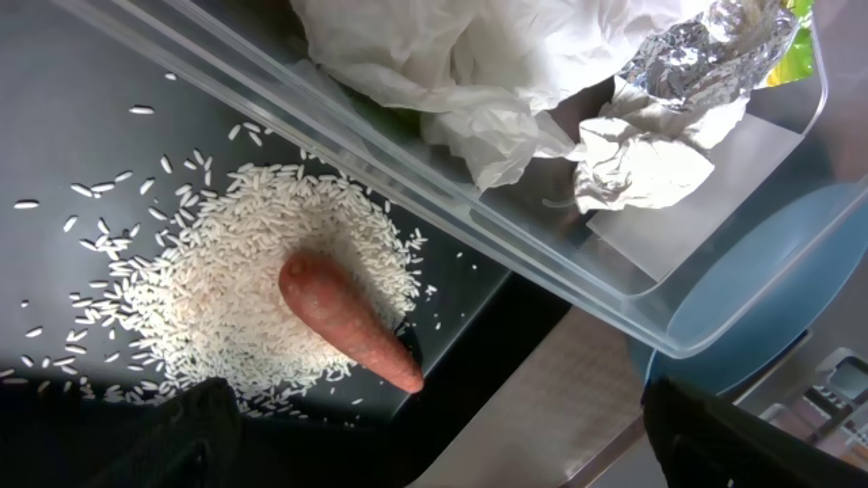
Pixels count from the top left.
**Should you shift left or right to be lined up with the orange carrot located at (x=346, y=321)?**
left

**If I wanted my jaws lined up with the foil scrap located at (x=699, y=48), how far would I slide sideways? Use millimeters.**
right: 89 mm

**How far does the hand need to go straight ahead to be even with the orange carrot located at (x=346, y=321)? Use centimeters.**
roughly 9 cm

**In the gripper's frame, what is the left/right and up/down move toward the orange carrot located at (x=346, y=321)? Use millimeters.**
left: 39 mm, then down: 43 mm

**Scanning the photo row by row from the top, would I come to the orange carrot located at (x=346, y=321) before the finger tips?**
yes

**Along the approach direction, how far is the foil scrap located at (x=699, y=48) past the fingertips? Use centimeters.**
roughly 9 cm

